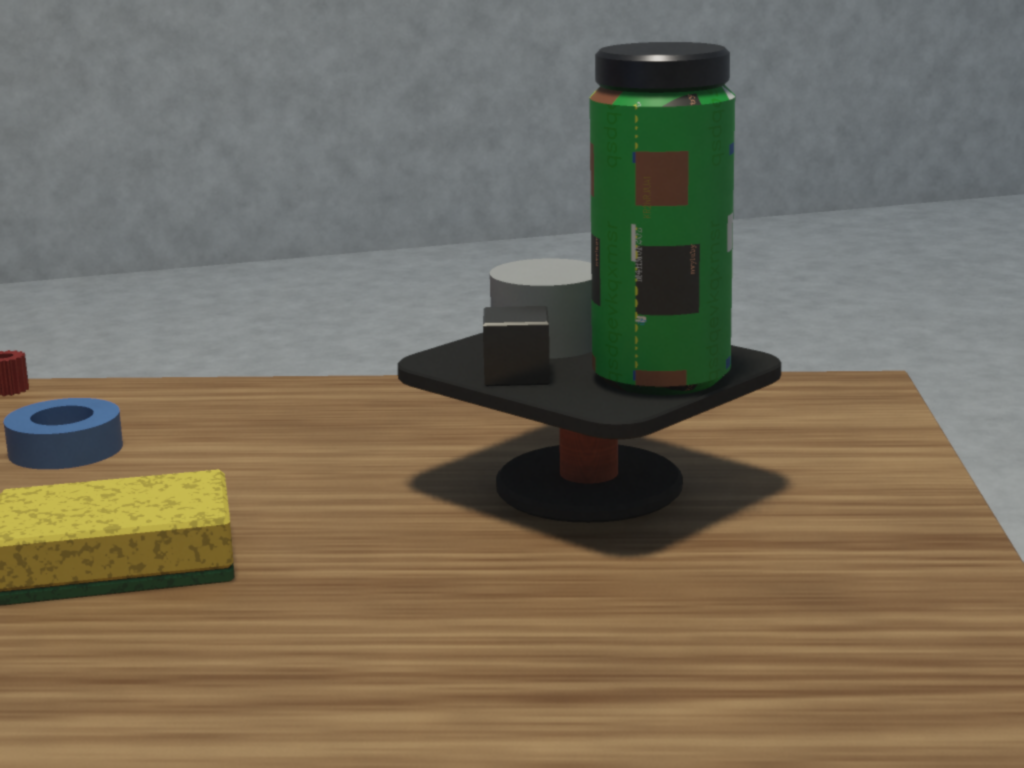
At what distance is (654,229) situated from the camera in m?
0.686

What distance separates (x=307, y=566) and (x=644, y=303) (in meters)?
0.183

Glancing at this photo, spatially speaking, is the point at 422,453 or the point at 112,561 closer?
the point at 112,561

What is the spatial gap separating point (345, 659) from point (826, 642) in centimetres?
18.3

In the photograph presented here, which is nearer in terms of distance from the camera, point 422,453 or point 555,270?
point 555,270

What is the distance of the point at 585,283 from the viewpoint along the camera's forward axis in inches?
30.16

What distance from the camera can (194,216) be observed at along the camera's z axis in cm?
397.4

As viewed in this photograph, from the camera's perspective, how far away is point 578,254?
4.037m

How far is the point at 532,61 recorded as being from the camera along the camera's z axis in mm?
4102

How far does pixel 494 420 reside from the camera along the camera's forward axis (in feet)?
2.900

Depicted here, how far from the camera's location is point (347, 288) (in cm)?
376.7

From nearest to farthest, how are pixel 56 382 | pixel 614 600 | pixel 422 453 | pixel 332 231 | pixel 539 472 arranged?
pixel 614 600 → pixel 539 472 → pixel 422 453 → pixel 56 382 → pixel 332 231

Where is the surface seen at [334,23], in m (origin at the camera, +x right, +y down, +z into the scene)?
(-0.425, -0.863, 3.937)

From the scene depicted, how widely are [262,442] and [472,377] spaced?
164mm

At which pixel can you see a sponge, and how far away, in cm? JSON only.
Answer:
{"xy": [114, 537], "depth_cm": 67.5}

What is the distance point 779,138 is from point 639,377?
3.758 meters

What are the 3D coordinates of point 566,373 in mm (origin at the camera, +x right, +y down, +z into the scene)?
(25, -5, 747)

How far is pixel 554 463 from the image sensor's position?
31.33 inches
